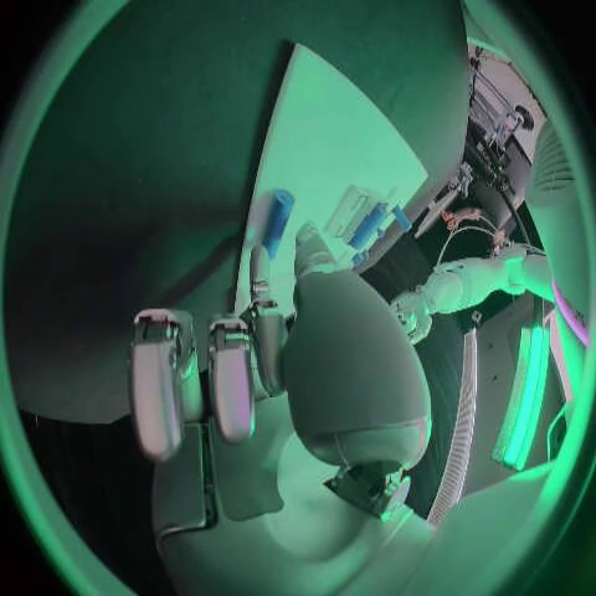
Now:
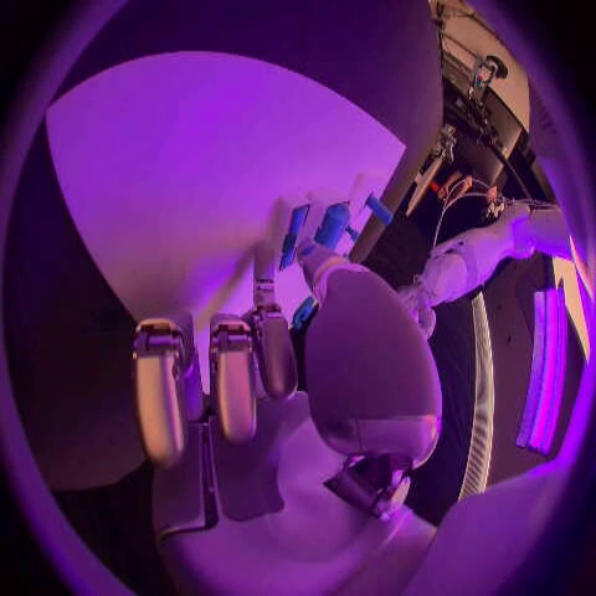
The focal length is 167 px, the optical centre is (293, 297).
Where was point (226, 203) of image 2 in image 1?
[332, 172]
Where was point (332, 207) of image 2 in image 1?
[378, 204]
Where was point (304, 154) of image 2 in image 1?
[373, 161]
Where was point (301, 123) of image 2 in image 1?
[378, 143]
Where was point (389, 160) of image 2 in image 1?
[415, 181]
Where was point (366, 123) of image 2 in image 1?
[408, 152]
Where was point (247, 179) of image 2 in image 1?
[346, 163]
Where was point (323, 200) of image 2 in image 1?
[375, 195]
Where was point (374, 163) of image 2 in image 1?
[405, 180]
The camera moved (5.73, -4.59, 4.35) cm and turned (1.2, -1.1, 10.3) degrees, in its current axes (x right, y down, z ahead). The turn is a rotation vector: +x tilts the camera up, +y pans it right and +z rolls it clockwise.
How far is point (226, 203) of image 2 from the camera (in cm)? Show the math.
In image 1: (332, 172)
Lens distortion: too large to triangulate
Depth ~ 8.3 cm
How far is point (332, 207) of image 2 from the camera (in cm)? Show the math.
In image 1: (378, 204)
Lens distortion: too large to triangulate
Depth ~ 13.2 cm
